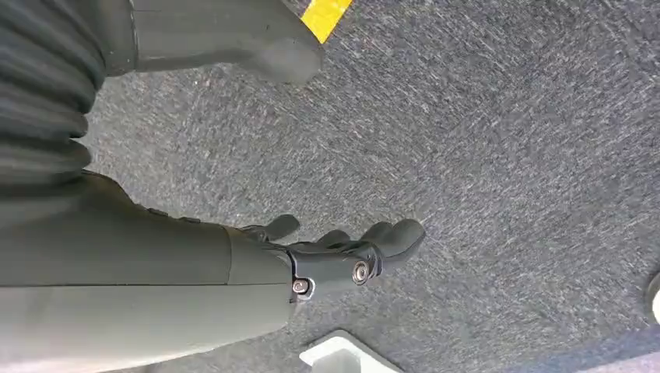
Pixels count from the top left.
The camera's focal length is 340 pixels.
how far away is the surface at x=626, y=131 from the surface at x=442, y=198 -> Measured point to point, the surface at x=442, y=198 and the surface at x=626, y=131 are 330 mm apart.
For this photo, is the surface at x=605, y=43 or the surface at x=253, y=82 closer to the camera? -> Of the surface at x=605, y=43 and the surface at x=253, y=82, the one in front from the camera's view is the surface at x=605, y=43.
Which one is closer up, the surface at x=626, y=131 or the surface at x=510, y=210? -> Comparing the surface at x=626, y=131 with the surface at x=510, y=210, the nearer to the camera is the surface at x=626, y=131.
Is the surface at x=382, y=295 farther from the camera than the surface at x=442, y=198? -> yes
What's the depth of the surface at x=489, y=267 in this frame? -> From the viewpoint of this photo, the surface at x=489, y=267 is 795 mm away.
distance from the surface at x=489, y=267 to the surface at x=605, y=43? -> distance from the surface at x=489, y=267 to the surface at x=605, y=43 is roughly 502 mm
Could you work out the distance between the surface at x=253, y=82 and the surface at x=382, y=295? -> A string stretched from the surface at x=253, y=82 to the surface at x=382, y=295 would measure 649 mm.
